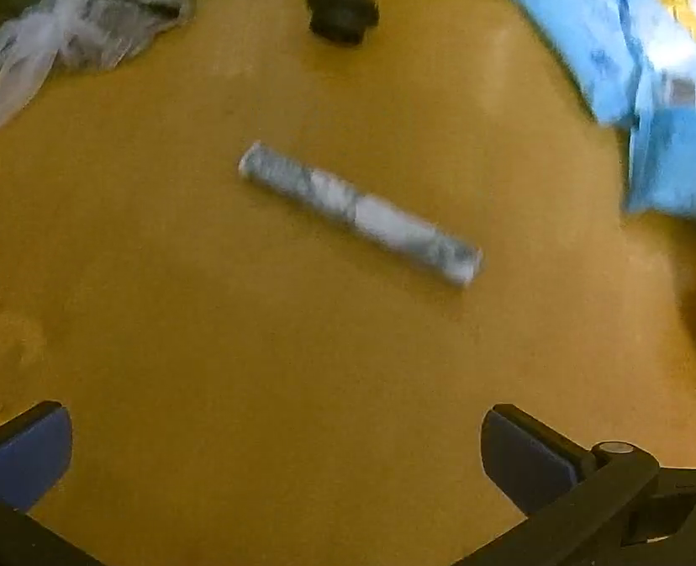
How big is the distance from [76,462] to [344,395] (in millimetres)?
115

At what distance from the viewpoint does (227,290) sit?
0.27 m

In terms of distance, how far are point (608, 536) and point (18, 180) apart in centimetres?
32.6

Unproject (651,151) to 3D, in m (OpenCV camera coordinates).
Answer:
(0.141, -0.058, 0.262)

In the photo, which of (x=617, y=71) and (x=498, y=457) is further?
(x=617, y=71)

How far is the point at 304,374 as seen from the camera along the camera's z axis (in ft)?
0.82

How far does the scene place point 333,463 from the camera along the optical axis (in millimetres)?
233

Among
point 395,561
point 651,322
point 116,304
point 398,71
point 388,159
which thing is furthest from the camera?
point 398,71

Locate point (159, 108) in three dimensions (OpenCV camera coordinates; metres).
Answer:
(-0.100, -0.094, 0.317)

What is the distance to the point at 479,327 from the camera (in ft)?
0.83

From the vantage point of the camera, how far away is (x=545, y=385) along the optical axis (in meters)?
0.24

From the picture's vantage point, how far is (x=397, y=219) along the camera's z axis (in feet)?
0.87

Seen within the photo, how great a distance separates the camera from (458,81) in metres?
0.31

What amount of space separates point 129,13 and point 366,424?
0.886 feet

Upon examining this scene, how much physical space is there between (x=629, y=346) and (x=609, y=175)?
0.09 meters

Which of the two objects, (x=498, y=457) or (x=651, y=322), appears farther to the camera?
(x=651, y=322)

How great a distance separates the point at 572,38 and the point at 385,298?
0.572ft

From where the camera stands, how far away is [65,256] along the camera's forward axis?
0.28 metres

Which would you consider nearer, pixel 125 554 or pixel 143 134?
pixel 125 554

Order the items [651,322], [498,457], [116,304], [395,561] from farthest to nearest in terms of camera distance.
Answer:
[116,304] → [651,322] → [395,561] → [498,457]

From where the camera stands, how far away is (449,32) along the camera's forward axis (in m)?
0.33

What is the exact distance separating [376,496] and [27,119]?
11.07 inches

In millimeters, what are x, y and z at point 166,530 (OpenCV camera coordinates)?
(-69, 97, 225)
